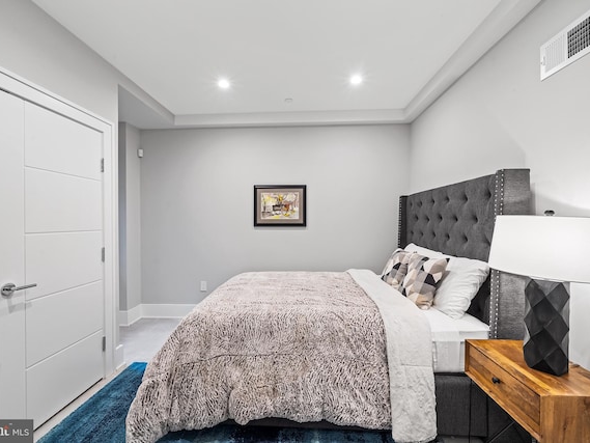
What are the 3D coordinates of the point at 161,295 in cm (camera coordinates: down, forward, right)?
(99, 370, -180)

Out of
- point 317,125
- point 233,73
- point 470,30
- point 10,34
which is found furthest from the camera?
point 317,125

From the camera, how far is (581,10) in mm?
1324

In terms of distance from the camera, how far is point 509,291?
159cm

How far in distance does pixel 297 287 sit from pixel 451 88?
227 cm

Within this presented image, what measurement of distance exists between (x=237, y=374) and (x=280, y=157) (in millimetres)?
2641

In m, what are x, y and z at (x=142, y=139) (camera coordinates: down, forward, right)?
(-1.10, 3.69, -2.05)

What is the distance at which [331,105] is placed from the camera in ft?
10.4

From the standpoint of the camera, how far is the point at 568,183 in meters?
1.39

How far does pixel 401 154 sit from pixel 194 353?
3.17 meters

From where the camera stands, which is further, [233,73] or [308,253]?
[308,253]

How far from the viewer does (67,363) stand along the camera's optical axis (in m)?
1.93

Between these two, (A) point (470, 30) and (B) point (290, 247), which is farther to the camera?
(B) point (290, 247)

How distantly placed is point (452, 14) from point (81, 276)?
3.15 meters

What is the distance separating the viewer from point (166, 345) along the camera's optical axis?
1.65 m

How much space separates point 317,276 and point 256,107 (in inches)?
80.6

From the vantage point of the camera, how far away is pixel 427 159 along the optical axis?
119 inches

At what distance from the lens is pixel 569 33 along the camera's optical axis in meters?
1.37

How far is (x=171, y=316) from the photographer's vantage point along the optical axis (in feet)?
12.1

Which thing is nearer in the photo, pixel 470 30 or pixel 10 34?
pixel 10 34

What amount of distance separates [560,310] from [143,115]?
383 cm

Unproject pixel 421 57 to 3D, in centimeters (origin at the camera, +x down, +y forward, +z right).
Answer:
(-132, 223, 102)

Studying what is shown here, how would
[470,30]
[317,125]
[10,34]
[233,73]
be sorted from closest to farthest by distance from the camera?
[10,34] → [470,30] → [233,73] → [317,125]
